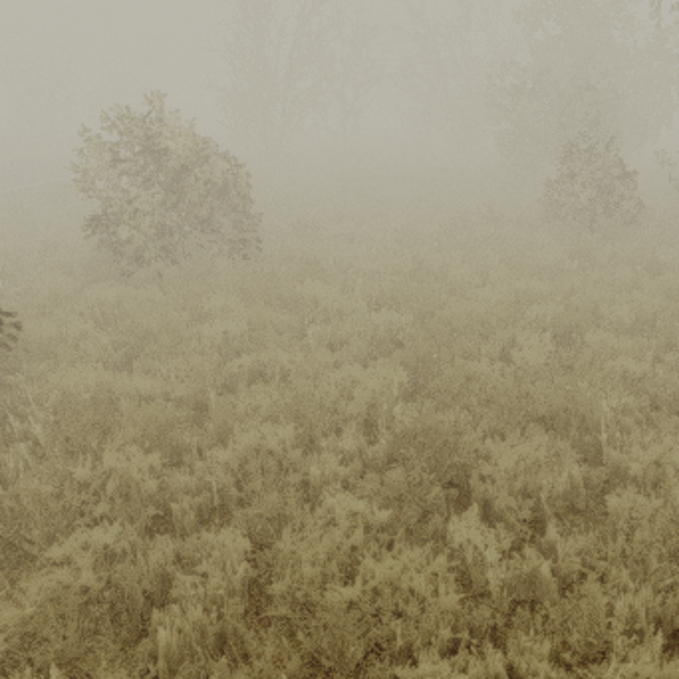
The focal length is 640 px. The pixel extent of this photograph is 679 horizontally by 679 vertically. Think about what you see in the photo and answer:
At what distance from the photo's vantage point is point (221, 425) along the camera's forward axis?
5803mm

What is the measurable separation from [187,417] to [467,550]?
131 inches

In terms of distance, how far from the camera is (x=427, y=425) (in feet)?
16.3

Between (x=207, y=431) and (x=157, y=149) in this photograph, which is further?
(x=157, y=149)

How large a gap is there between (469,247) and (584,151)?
12.1ft

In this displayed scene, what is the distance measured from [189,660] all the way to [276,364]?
4236 mm

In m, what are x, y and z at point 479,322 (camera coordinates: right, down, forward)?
(1.87, -0.22, 8.17)

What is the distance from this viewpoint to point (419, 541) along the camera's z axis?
4636 mm

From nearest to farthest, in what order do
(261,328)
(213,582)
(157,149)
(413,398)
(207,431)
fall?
(213,582)
(207,431)
(413,398)
(261,328)
(157,149)

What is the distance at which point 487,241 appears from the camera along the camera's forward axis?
13.3 m

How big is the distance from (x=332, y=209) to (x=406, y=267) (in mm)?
6487

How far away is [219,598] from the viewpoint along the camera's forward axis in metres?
3.94

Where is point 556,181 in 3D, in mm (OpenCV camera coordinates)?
(4825, -3484, 13521)

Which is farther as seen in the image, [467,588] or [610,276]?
[610,276]

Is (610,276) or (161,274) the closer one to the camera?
(610,276)

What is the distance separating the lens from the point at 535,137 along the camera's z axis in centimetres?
2170

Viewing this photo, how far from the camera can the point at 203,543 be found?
4.60 meters

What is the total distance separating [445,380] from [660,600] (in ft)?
10.1

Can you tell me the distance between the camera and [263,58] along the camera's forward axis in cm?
2780

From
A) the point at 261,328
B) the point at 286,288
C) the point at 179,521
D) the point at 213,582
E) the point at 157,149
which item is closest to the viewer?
the point at 213,582
